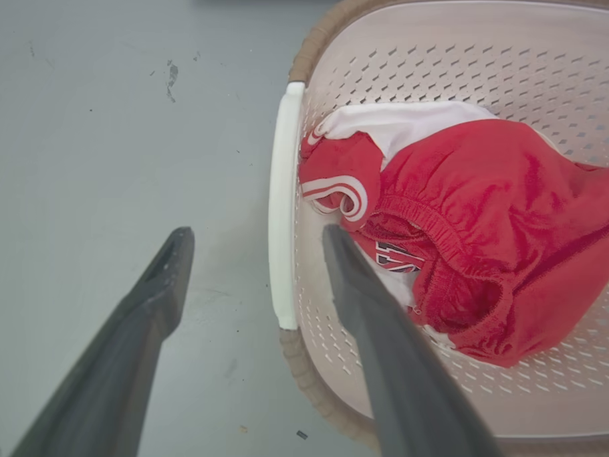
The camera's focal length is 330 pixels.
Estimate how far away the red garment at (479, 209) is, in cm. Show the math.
Physical size ≈ 19.0 cm
Opposite edges: (397, 155), (601, 291)
Size in pixels = sqrt((601 - 397)^2 + (291 - 155)^2) = 245 px
Depth = focal length * physical size / size in pixels = 330 * 19.0 / 245 = 25.6 cm
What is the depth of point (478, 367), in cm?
24.1
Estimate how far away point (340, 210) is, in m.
0.290
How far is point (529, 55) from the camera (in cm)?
21.6
